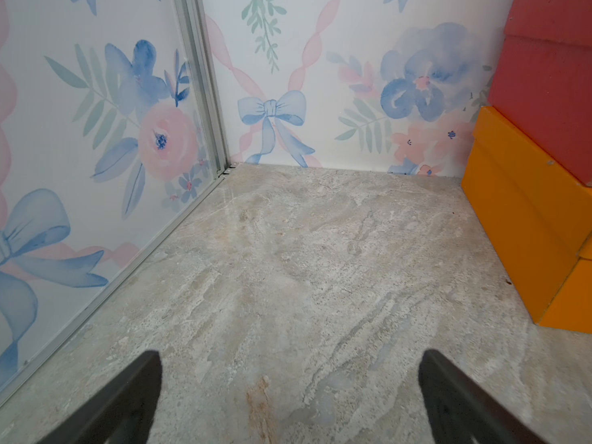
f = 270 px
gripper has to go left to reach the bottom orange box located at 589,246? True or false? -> false
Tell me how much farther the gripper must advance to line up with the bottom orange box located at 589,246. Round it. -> roughly 10 cm
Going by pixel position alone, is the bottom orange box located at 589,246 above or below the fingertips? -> above
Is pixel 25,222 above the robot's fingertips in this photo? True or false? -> true
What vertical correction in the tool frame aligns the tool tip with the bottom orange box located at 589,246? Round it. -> down: 2 cm
